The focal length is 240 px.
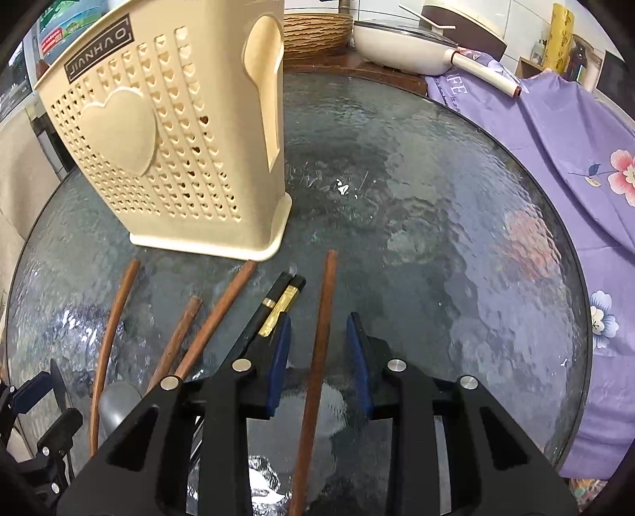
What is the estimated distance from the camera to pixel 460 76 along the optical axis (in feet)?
1.293

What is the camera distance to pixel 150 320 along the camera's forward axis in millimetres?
128

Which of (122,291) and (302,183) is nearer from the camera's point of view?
(122,291)

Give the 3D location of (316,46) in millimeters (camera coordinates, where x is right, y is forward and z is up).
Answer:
(-2, 470, 554)

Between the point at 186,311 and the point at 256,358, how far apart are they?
70mm

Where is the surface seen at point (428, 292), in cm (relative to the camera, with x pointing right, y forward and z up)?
(7.0, 14.3, -2.3)

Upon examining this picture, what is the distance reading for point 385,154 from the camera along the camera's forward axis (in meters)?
0.226

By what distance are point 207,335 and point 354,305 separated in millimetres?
86

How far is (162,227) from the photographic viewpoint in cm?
14.1

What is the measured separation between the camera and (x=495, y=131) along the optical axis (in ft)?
1.278

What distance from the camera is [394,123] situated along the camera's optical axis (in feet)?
0.890

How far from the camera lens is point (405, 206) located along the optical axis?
0.604 feet

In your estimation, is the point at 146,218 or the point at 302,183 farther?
the point at 302,183

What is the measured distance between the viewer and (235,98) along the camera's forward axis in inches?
2.70

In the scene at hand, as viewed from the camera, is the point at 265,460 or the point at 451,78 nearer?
the point at 265,460

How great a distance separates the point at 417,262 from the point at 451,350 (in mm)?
62

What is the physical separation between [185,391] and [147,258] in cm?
13.2
